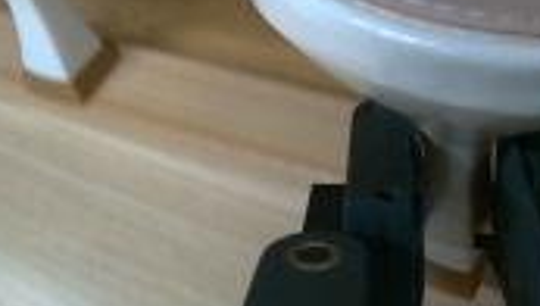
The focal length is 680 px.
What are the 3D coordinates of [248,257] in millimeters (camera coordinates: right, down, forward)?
(-4, 21, 140)

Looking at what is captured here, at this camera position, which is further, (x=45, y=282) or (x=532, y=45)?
(x=45, y=282)

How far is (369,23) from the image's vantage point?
0.247 feet

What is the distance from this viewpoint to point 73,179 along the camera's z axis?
16.1 centimetres

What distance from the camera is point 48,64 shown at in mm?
156

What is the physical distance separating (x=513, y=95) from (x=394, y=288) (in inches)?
1.01

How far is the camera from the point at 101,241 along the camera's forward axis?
0.15 m

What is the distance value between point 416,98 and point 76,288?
0.09 metres

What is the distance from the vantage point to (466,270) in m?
0.11

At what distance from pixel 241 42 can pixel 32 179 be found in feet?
0.18

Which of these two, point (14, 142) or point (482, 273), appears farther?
point (14, 142)

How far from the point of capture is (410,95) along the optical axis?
7.9 cm

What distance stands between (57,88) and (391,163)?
3.99 inches

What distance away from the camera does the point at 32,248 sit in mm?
153

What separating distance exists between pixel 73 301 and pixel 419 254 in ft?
0.29

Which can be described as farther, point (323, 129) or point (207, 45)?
point (207, 45)

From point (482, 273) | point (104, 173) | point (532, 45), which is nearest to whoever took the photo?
point (532, 45)

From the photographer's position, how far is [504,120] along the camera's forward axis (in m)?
0.08

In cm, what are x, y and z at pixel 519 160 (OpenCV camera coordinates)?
(3.1, 0.1, 8.2)

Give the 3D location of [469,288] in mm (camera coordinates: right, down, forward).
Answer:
(36, 24, 119)

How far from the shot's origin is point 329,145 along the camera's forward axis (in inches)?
5.56

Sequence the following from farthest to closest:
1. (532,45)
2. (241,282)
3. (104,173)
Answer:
(104,173)
(241,282)
(532,45)

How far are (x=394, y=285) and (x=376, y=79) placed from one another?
2.4cm
